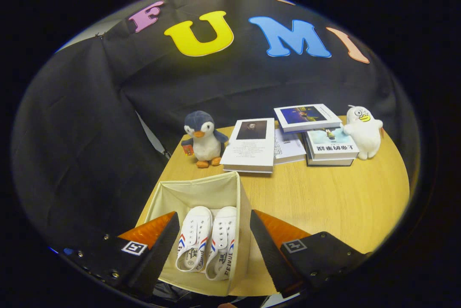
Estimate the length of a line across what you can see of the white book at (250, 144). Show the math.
Actual span ≈ 15.7 cm
Edge pixels: (228, 144), (274, 145)
Span in pixels = √((274 − 228)² + (145 − 144)²) = 46 px
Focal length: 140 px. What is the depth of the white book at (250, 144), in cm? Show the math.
Depth = focal length × actual span / span in pixels = 140 × 15.7 / 46 = 47.8 cm
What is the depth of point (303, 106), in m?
0.472
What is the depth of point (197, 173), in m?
0.554
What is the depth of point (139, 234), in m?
0.091
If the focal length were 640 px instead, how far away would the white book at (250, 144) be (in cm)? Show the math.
Depth = focal length × actual span / span in pixels = 640 × 15.7 / 46 = 218.4 cm
